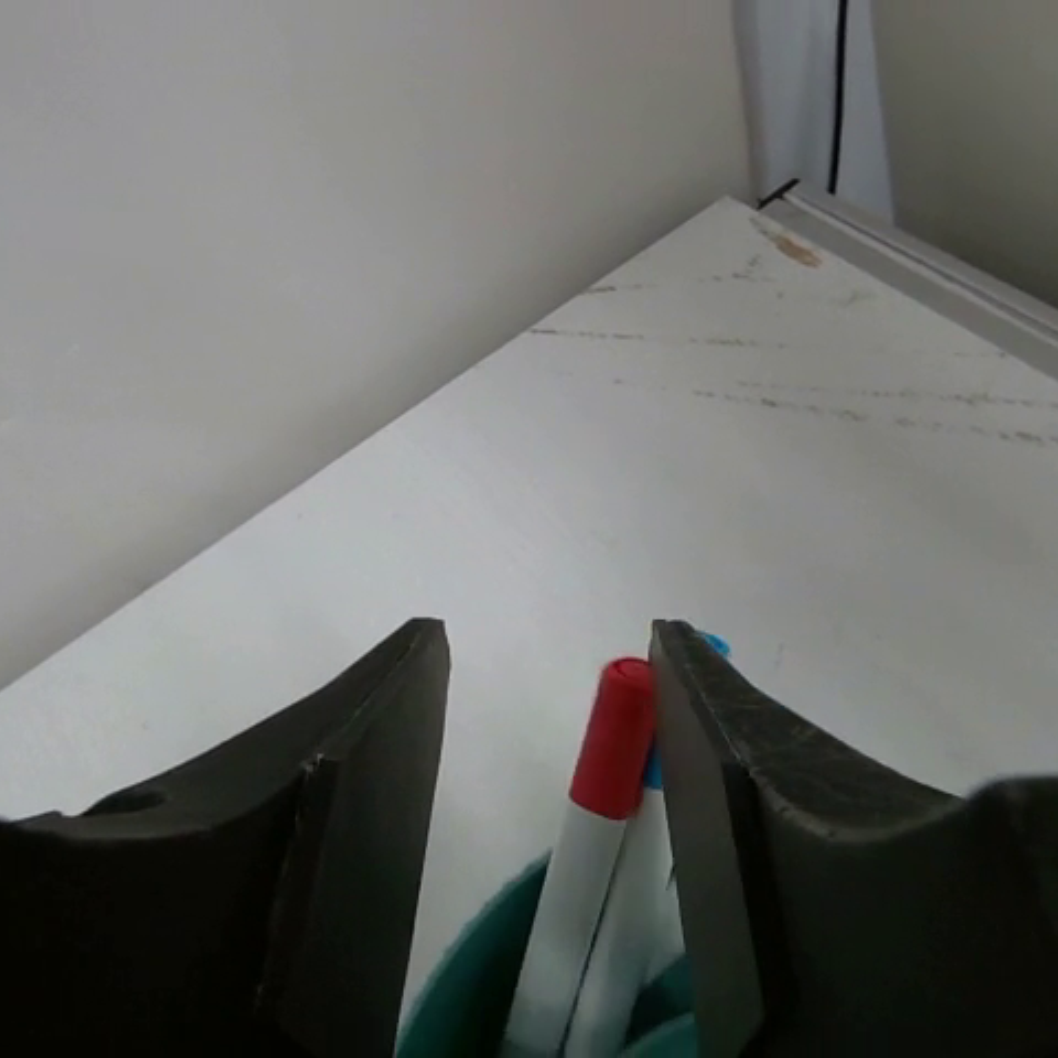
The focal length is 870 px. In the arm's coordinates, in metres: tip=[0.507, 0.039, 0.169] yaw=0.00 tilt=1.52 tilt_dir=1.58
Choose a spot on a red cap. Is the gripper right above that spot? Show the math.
Red cap: pixel (600, 772)
Going straight down, the gripper lands at: (639, 869)
Gap right in the image ≈ 0.007 m, ignoring height (the point only appears left of the landing spot because of the viewpoint)
Gap up in the image ≈ -0.020 m, ignoring height (the point only appears above the landing spot because of the viewpoint)
Image right, in the arm's axes = (cos(yaw), sin(yaw)) = (cos(0.00), sin(0.00)) = (1.000, 0.000)
Image up, in the arm's axes = (-sin(yaw), cos(yaw)) = (0.000, 1.000)
Move = gap right × image right + gap up × image up = 0.007 × (1.000, 0.000) + (-0.020) × (0.000, 1.000) = (0.007, -0.020) m
Target = tip + move = (0.507, 0.039) + (0.007, -0.020) = (0.514, 0.019) m
Distance to move = √(0.007² + (-0.020)²) = 0.021 m
Lined up (within 0.02 m)? 0.021 ≥ 0.02, so no
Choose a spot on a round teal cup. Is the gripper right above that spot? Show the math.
Round teal cup: pixel (463, 1003)
Going straight down, the gripper lands at: (639, 869)
Gap right in the image ≈ -0.030 m
Gap up in the image ≈ -0.048 m
Image right, in the arm's axes = (cos(yaw), sin(yaw)) = (cos(0.00), sin(0.00)) = (1.000, 0.000)
Image up, in the arm's axes = (-sin(yaw), cos(yaw)) = (0.000, 1.000)
Move = gap right × image right + gap up × image up = -0.030 × (1.000, 0.000) + (-0.048) × (0.000, 1.000) = (-0.030, -0.048) m
Target = tip + move = (0.507, 0.039) + (-0.030, -0.048) = (0.477, -0.009) m
Distance to move = √((-0.030)² + (-0.048)²) = 0.057 m
Lined up (within 0.02 m)? 0.057 ≥ 0.02, so no
